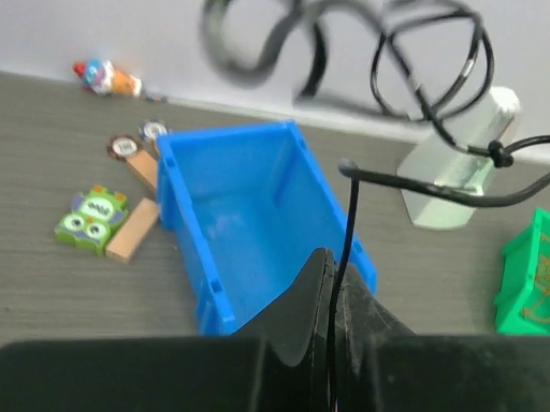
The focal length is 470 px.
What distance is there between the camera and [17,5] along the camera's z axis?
1.874 feet

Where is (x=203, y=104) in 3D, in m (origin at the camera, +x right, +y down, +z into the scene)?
(-0.096, -0.142, 0.673)

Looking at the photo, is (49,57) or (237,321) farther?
(49,57)

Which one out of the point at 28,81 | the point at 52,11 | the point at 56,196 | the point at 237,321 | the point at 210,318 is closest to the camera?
the point at 210,318

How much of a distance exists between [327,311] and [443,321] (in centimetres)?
50.4

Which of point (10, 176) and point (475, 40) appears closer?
point (10, 176)

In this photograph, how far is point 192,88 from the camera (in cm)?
66.8

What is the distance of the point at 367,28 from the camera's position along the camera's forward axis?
59.6cm

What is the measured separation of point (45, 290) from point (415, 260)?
0.416 metres

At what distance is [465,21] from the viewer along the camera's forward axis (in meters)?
0.589

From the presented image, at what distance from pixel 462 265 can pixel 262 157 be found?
30.6 cm

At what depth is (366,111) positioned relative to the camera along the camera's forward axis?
708 millimetres

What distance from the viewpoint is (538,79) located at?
0.664 meters

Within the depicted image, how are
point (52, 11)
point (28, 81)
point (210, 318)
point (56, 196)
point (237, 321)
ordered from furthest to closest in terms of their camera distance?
point (28, 81), point (52, 11), point (56, 196), point (237, 321), point (210, 318)

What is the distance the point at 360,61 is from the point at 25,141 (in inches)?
16.65

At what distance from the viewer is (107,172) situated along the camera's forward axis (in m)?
0.569

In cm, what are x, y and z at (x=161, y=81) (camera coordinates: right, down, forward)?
(-14.9, -16.9, 65.7)

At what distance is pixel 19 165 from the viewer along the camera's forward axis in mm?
549

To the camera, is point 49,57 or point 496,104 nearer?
point 496,104

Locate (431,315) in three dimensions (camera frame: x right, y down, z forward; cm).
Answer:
(19.1, 13.5, 54.4)

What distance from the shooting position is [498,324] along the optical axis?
0.526 meters

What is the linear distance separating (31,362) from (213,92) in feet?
2.173

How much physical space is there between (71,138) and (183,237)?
0.203 metres
